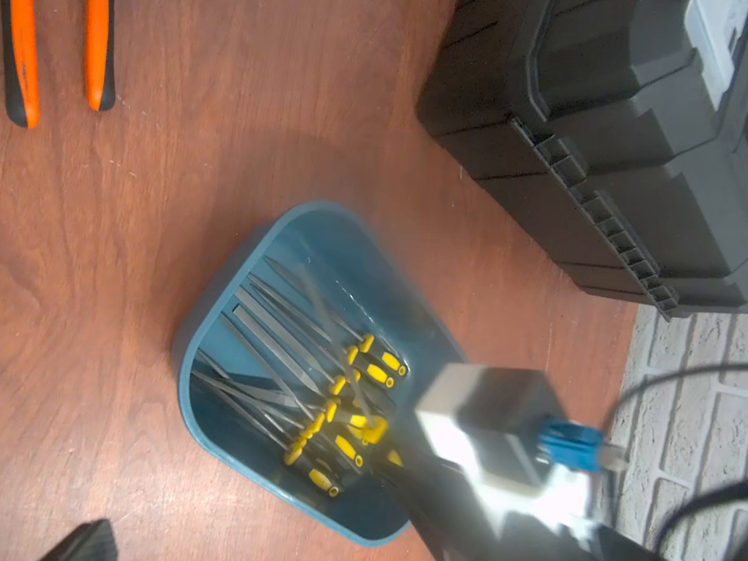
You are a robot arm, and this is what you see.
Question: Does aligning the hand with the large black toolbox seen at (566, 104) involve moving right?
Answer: Yes.

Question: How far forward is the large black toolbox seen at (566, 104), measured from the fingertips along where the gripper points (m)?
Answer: Approx. 0.244 m.

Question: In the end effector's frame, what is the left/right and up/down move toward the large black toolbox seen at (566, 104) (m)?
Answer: 0.173 m right, 0.066 m up.

